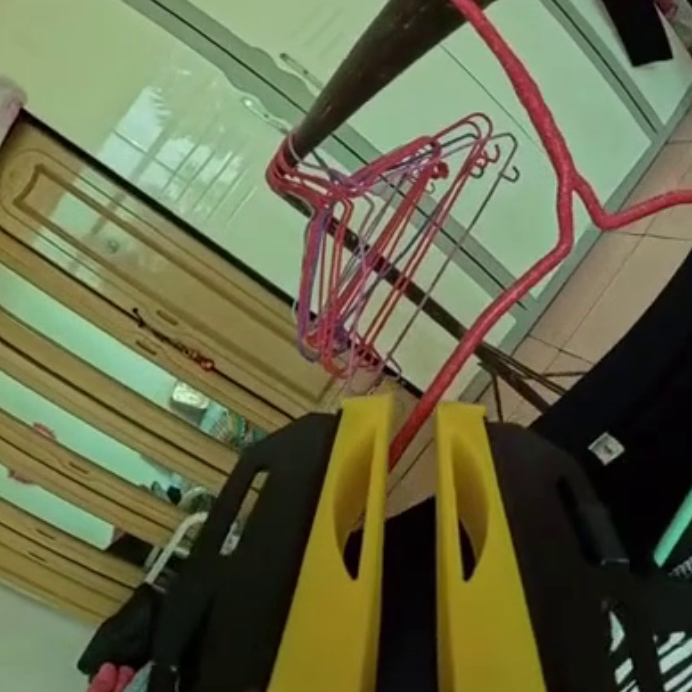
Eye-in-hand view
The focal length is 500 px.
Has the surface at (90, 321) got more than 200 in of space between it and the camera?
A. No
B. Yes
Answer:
A
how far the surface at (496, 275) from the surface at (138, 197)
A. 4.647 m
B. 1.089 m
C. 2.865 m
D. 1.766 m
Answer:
D
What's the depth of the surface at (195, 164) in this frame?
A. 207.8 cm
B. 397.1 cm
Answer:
A
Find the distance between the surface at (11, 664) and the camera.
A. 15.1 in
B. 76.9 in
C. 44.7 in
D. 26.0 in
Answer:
B
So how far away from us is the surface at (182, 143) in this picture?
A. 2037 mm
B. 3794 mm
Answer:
A
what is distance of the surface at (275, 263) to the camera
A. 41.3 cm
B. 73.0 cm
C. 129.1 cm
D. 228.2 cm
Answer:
D
